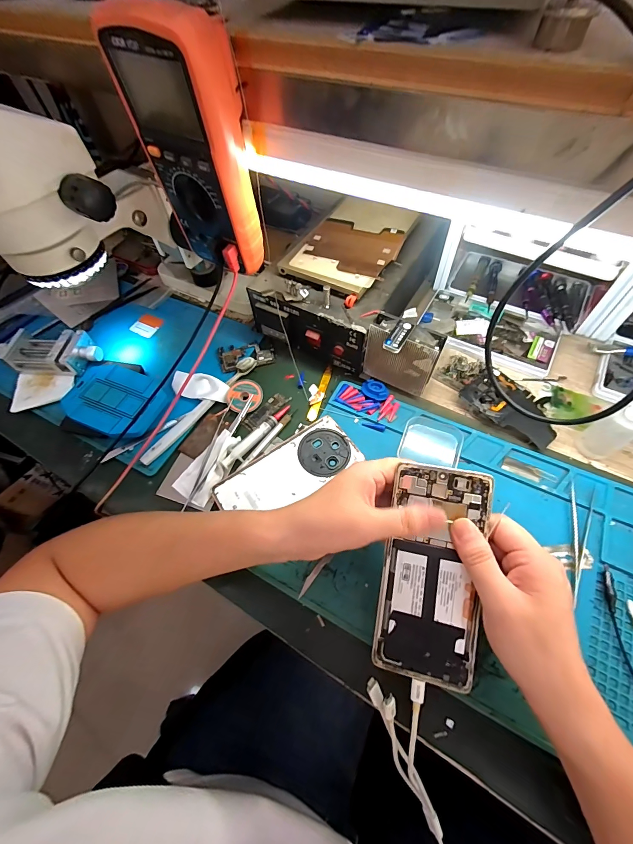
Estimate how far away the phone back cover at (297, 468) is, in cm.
37.7
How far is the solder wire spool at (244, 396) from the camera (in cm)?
43.0
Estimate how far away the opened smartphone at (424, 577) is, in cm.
26.7
